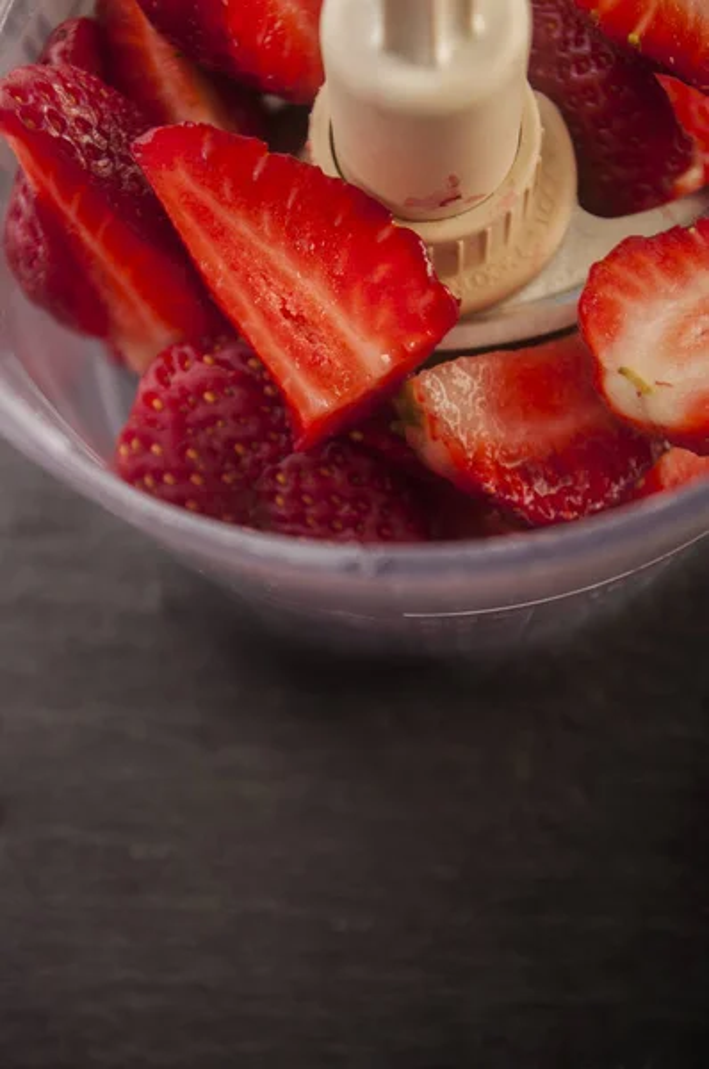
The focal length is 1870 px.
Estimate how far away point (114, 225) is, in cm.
20.5
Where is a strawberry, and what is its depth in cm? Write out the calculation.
Pixel: (301, 269)
Edge pixels: (170, 130), (401, 380)
Apparent span = sqrt((401 - 170)**2 + (380 - 130)**2) = 340 px
Actual span ~ 3.6 cm
Depth = focal length * actual span / apparent span = 1870 * 3.6 / 340 = 19.8 cm
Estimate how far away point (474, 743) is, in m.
0.216
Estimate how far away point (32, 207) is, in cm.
20.5
